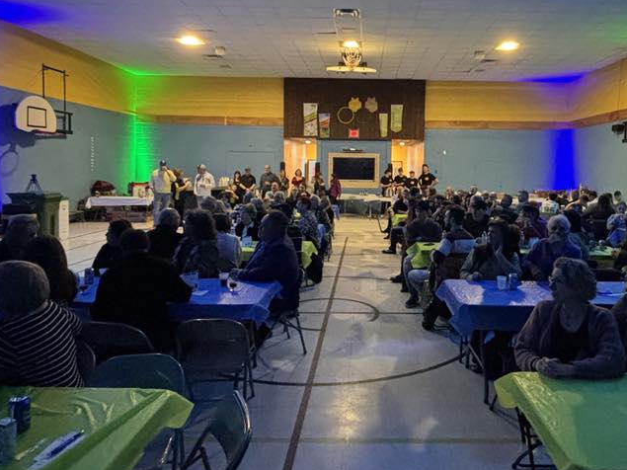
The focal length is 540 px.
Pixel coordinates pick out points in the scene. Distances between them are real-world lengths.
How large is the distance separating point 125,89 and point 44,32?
4977 millimetres

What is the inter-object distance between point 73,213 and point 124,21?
235 inches

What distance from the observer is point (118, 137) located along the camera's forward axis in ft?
57.5

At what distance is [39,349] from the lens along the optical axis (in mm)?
2412

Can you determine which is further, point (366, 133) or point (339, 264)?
point (366, 133)

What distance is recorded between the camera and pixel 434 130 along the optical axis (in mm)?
18054

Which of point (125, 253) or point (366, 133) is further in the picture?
point (366, 133)

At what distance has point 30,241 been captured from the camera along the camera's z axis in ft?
11.9

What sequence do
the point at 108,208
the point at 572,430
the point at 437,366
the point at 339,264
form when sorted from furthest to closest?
the point at 108,208
the point at 339,264
the point at 437,366
the point at 572,430

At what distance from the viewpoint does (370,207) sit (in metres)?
17.9

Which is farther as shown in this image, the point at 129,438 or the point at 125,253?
the point at 125,253

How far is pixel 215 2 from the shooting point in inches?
386

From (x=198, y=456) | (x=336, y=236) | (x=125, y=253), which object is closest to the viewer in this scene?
(x=198, y=456)

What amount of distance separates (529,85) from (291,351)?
52.0ft

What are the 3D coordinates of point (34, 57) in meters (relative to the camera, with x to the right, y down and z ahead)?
(-6.45, -4.20, 13.16)

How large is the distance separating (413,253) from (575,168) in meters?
13.2

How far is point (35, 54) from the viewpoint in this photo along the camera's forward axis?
13.2m

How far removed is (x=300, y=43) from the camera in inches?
501

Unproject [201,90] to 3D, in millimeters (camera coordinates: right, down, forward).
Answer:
(-3670, -4931, 18416)

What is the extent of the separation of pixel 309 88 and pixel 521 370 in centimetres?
1609

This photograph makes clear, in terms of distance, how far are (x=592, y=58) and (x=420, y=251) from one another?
1054 centimetres

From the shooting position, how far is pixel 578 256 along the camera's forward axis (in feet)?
16.1

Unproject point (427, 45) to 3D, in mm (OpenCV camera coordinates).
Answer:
(2764, -4579, 12504)
